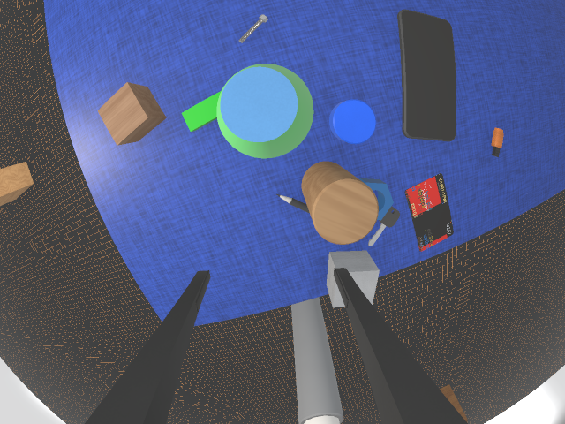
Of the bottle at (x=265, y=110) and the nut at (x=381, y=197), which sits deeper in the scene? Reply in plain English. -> Depth comparison of the bottle at (x=265, y=110) and the nut at (x=381, y=197): the farther is the nut.
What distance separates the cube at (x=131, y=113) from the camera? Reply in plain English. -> The cube at (x=131, y=113) appears at a camera distance of 19.8 cm.
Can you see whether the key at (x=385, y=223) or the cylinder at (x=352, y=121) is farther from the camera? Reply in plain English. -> Comparing the key at (x=385, y=223) with the cylinder at (x=352, y=121), the object at greater depth is the key.
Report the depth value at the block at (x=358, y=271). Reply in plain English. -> The block at (x=358, y=271) is at a depth of 25.0 cm.
